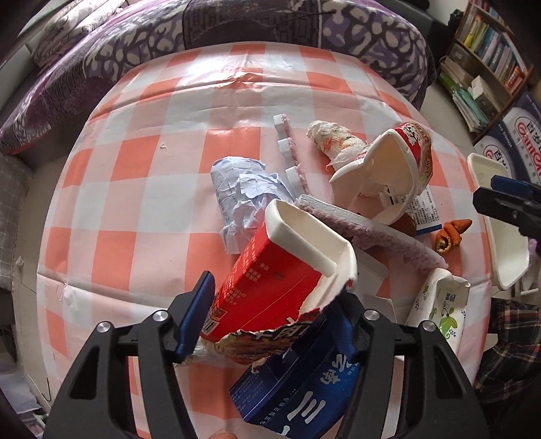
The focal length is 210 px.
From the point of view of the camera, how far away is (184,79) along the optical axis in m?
0.220

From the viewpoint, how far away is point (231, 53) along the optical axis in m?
0.247

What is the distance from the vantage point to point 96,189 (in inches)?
7.12

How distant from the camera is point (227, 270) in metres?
0.157

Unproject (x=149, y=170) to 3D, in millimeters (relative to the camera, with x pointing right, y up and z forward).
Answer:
(-120, 54, 185)

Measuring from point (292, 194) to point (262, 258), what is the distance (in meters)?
0.103

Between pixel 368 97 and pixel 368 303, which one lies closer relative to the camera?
pixel 368 303

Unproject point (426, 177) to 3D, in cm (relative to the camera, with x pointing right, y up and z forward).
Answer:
(13.6, 4.0, 13.5)

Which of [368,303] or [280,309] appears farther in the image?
[368,303]

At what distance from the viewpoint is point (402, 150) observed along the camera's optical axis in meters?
0.088

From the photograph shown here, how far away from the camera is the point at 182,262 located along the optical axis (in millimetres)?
159

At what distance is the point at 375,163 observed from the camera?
0.106 metres

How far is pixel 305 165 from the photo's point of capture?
0.605 ft

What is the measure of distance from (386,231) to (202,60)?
342 mm

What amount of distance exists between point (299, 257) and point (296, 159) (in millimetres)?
119

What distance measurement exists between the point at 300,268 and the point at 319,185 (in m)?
0.116

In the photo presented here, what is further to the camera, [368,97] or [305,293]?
[368,97]

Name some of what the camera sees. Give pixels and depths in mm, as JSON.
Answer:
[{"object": "checked bench", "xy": [142, 189], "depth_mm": 180}, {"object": "torn red noodle carton", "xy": [271, 270], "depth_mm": 83}, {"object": "blue box", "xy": [304, 392], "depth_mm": 98}]
